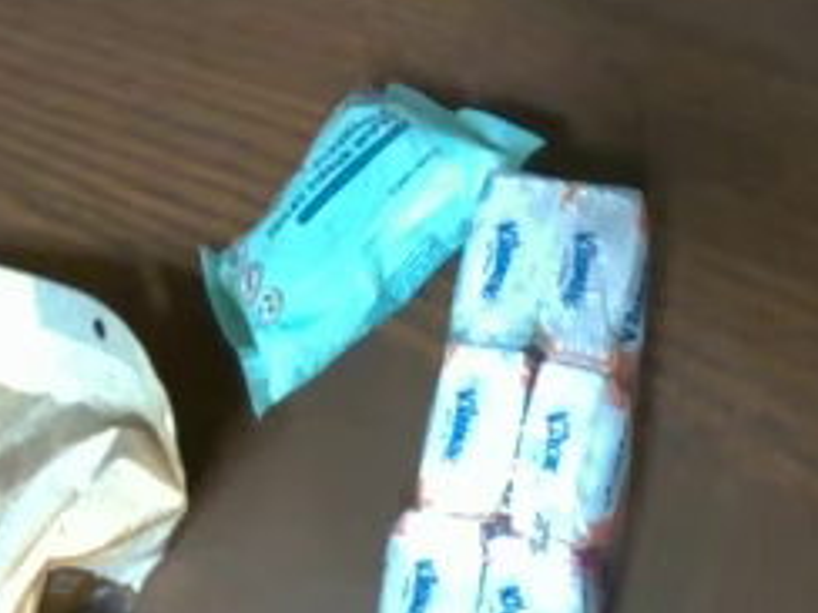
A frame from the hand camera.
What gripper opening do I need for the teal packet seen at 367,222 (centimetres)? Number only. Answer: 5.6
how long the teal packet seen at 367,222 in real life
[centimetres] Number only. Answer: 11.5
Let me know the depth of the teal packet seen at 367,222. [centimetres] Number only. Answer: 36.8
